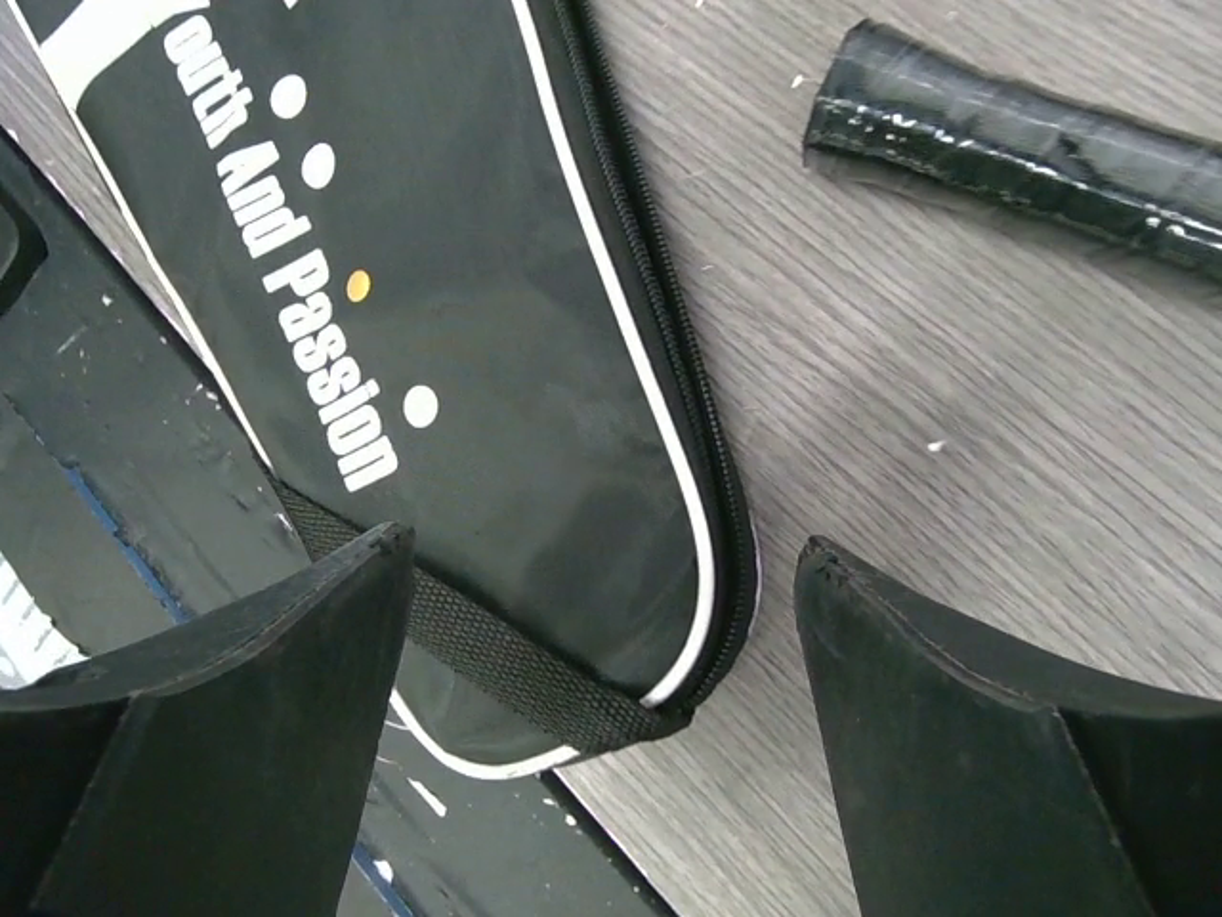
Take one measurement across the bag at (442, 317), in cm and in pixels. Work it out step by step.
True size ≈ 12.7 cm
Edge pixels: (240, 418), (655, 212)
Size in pixels = sqrt((655 - 240)^2 + (418 - 212)^2) = 463 px
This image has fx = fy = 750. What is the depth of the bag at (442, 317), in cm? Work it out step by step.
Distance from the camera = focal length * true size / size in pixels = 750 * 12.7 / 463 = 20.6 cm
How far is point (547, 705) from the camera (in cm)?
16.9
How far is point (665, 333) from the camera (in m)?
0.171
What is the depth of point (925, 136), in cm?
14.9
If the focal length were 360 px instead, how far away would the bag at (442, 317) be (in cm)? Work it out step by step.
Distance from the camera = focal length * true size / size in pixels = 360 * 12.7 / 463 = 9.9 cm
